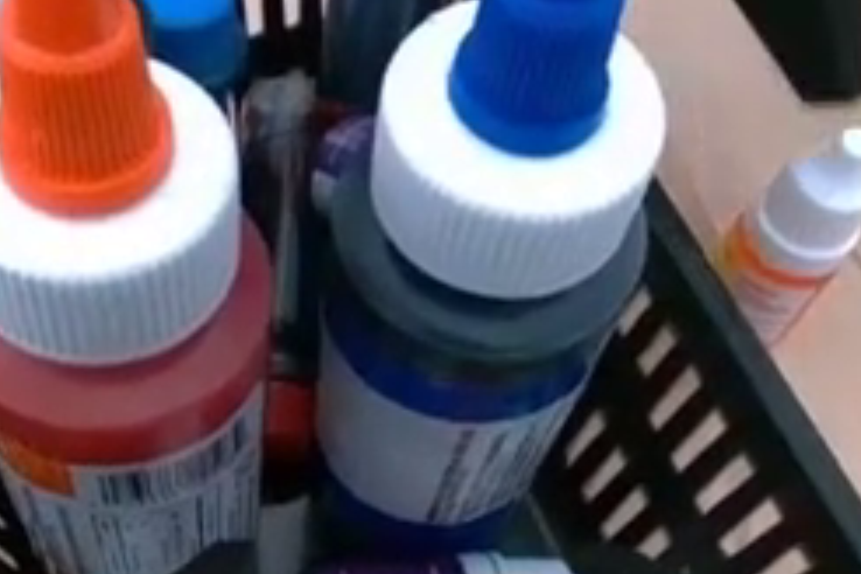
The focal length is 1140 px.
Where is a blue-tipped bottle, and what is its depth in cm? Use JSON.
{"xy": [495, 225], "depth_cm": 10.4}
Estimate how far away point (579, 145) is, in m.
0.10
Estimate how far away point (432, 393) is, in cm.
12.5
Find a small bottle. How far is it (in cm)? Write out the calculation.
Location: (789, 239)
Edges: (766, 189), (843, 260)
Apparent span = √((843 - 766)² + (260 - 189)²) = 105 px
Physical span ≈ 1.7 cm
Distance from the camera = focal length × physical span / apparent span = 1140 × 1.7 / 105 = 18.5 cm
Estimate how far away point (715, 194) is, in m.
0.23
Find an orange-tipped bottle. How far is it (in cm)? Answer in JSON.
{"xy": [106, 285], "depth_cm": 9.5}
